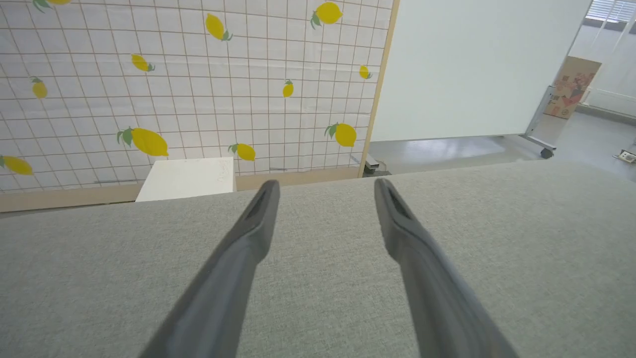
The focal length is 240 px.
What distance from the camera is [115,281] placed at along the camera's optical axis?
185 millimetres

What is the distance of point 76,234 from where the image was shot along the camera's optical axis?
0.22 metres

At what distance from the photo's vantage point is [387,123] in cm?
110.1

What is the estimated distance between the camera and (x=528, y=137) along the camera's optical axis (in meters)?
1.42

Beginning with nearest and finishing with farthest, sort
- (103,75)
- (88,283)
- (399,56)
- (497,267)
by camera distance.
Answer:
(88,283)
(497,267)
(103,75)
(399,56)

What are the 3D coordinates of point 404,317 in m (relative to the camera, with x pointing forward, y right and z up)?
(0.176, 0.064, -0.108)

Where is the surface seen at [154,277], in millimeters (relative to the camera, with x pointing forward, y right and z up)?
(191, -130, -86)

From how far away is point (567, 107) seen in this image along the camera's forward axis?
2.10 m

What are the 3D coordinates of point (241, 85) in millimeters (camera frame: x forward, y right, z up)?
(675, -209, 233)

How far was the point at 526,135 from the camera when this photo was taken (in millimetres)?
1427

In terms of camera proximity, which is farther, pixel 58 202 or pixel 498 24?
pixel 498 24

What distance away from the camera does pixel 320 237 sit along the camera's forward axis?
0.24 m

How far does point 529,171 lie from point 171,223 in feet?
1.82

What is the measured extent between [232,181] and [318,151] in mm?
319

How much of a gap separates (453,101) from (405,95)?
0.28 m

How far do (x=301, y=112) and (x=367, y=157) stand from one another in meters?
0.38

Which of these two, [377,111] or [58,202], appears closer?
[58,202]

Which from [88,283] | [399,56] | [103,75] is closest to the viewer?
[88,283]

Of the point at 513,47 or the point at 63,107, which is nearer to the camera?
the point at 63,107

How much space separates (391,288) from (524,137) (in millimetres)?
1744

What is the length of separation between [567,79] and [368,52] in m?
2.43

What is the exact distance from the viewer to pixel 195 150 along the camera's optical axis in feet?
2.42

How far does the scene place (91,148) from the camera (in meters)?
0.65
